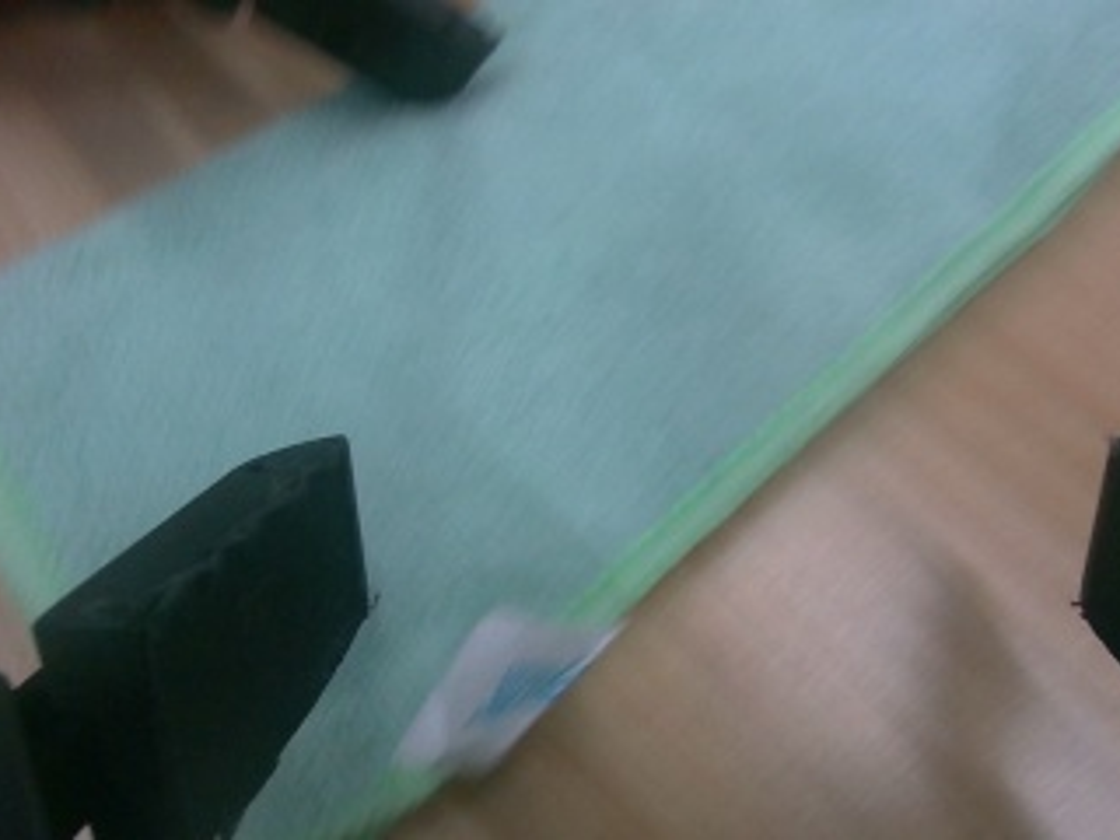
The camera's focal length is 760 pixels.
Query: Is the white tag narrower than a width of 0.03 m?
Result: yes
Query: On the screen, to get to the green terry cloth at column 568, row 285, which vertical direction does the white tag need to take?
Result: up
